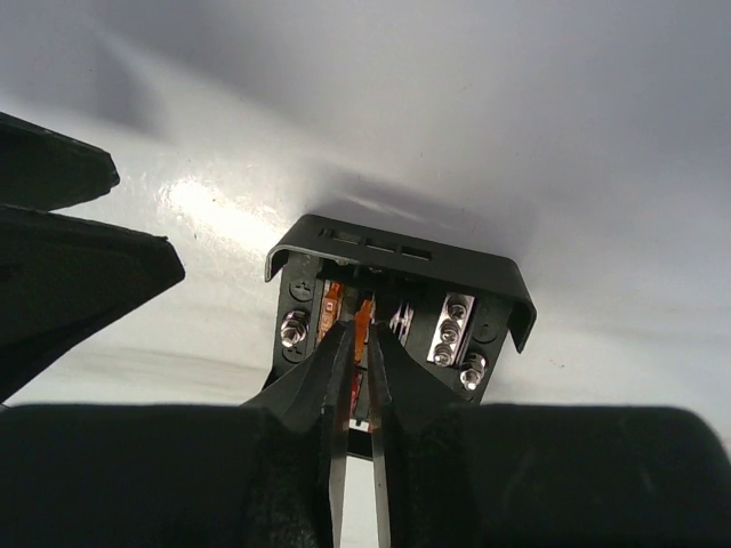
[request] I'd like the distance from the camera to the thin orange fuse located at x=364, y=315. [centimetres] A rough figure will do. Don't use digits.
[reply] fifteen centimetres
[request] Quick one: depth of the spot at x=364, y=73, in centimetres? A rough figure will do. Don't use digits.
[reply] fifteen centimetres
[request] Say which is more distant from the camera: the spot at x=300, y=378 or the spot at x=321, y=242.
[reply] the spot at x=321, y=242
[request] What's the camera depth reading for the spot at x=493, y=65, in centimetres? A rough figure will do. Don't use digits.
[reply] fourteen centimetres
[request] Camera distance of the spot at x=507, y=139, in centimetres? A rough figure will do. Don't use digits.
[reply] fifteen centimetres
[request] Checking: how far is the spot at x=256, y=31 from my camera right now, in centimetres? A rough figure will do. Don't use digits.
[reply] fourteen centimetres
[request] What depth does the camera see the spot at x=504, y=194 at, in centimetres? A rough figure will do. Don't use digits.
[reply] sixteen centimetres
